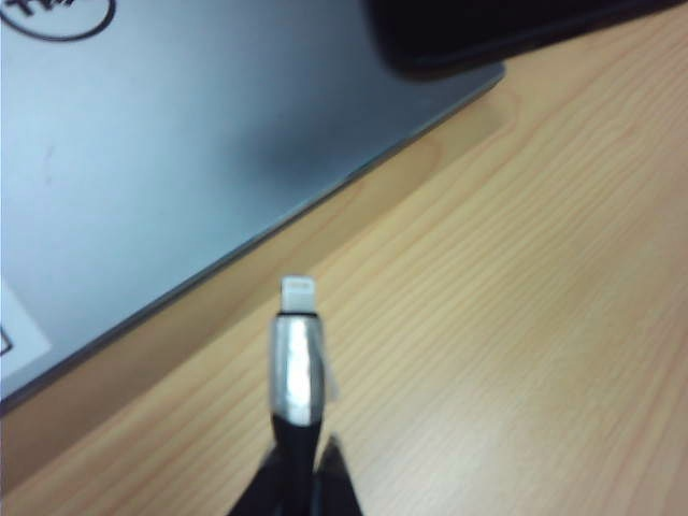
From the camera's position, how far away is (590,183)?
259 mm

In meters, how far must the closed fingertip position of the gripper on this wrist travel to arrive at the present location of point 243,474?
0.073

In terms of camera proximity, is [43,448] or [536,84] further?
[536,84]

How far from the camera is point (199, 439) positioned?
0.511 ft

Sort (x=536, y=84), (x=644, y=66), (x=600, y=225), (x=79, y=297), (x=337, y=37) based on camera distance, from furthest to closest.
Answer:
1. (x=644, y=66)
2. (x=536, y=84)
3. (x=600, y=225)
4. (x=337, y=37)
5. (x=79, y=297)

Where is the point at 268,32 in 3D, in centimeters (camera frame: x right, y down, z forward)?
(-3.5, -9.3, 20.1)

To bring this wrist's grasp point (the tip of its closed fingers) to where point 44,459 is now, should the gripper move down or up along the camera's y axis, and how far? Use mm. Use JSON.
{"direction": "down", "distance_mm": 20}

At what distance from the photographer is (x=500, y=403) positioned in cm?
19.4

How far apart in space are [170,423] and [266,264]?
6.3 cm

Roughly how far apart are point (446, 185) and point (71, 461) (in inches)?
7.01

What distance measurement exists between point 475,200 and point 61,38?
0.177 meters

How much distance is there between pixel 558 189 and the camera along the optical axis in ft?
0.819

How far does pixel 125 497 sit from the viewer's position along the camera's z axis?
5.66 inches

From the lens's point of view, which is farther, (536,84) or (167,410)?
(536,84)

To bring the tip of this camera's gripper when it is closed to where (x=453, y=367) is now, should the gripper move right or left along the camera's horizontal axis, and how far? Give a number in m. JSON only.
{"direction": "right", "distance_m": 0.049}

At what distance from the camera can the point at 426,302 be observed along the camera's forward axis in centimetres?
20.1

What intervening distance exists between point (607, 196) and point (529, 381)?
0.119 meters

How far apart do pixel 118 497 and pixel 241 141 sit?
121mm

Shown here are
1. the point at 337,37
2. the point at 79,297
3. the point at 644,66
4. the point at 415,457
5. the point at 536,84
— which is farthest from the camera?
the point at 644,66

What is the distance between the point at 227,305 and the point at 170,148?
2.27 inches

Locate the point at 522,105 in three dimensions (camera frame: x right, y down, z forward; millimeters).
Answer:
(92, -83, 265)

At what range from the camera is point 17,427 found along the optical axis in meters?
0.142

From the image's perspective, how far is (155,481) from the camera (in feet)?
0.485

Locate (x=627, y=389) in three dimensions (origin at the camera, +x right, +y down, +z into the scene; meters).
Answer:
(0.121, 0.057, 0.216)

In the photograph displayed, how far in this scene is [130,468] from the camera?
0.482 ft

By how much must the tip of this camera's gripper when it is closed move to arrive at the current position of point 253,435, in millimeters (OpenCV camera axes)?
(-24, 20, 66)

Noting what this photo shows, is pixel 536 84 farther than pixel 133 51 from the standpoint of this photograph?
Yes
